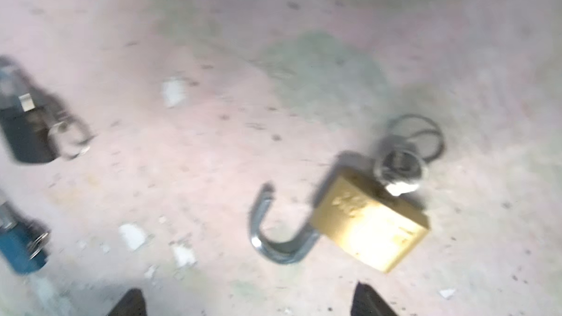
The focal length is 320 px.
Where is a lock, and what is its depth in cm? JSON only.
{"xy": [363, 213], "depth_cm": 11.7}
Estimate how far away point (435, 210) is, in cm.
11.5
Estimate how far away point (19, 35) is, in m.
0.155
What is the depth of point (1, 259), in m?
0.277
